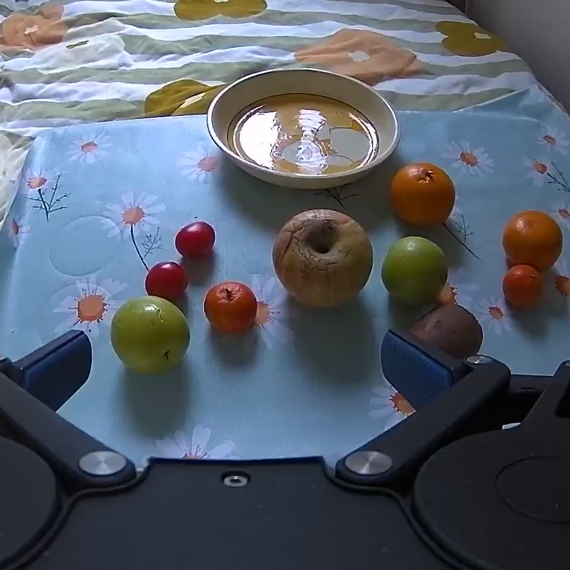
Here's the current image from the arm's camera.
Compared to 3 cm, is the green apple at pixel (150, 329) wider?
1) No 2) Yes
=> 2
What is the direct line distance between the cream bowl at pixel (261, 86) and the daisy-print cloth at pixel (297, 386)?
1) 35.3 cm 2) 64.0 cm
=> 1
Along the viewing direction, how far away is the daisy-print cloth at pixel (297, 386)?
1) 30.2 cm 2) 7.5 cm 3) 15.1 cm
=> 1
